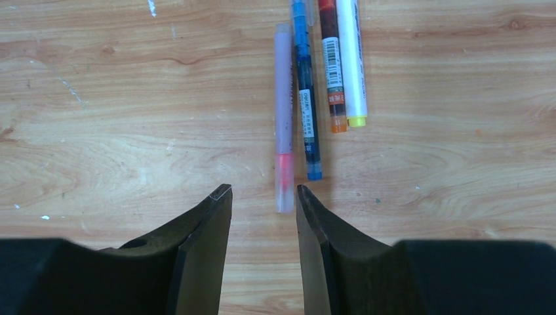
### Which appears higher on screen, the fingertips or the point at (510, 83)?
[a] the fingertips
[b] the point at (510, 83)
[b]

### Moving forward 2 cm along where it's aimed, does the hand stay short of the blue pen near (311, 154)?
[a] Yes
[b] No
[a]

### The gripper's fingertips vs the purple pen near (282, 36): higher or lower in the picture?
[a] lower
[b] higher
[a]

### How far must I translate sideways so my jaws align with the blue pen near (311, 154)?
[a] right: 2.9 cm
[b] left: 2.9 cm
[a]

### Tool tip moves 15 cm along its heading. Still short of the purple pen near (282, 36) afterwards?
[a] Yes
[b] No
[b]

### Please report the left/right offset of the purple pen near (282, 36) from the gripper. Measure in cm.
right: 1.0 cm

